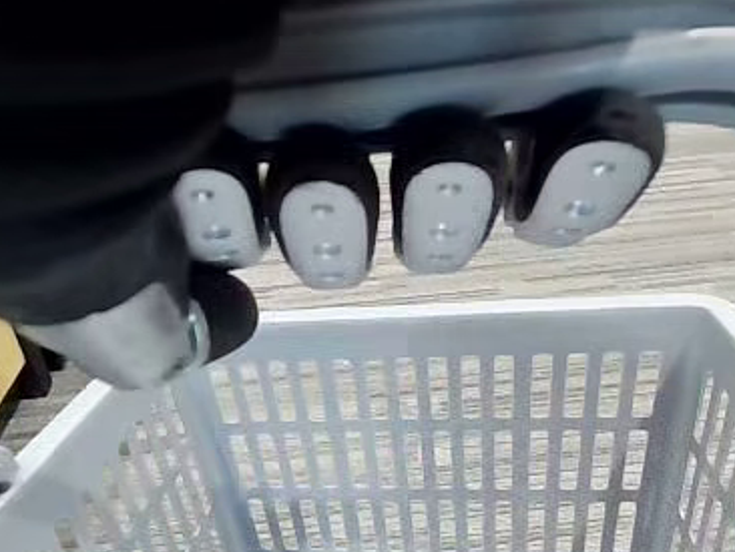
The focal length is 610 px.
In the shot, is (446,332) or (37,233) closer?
(37,233)

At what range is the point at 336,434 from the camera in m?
0.307

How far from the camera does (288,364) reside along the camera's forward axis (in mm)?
292

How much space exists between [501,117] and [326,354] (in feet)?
0.703

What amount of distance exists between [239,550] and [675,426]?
23.3 cm

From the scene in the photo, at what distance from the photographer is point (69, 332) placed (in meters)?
0.083

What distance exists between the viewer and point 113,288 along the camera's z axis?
7.8 centimetres

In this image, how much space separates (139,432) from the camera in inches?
9.99

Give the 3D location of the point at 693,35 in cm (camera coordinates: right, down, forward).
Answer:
(4.0, -3.0, 7.8)

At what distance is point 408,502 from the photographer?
0.319m

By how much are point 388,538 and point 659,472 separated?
0.461 ft

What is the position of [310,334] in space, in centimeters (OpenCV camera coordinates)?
(-2.7, 2.7, 28.5)

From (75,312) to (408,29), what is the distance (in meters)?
0.056

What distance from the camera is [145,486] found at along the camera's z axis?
255 mm

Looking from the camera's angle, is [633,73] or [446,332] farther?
[446,332]

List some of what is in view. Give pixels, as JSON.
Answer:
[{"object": "basket", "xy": [444, 462]}]

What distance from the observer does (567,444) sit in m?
0.293

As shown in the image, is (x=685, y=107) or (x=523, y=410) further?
(x=523, y=410)
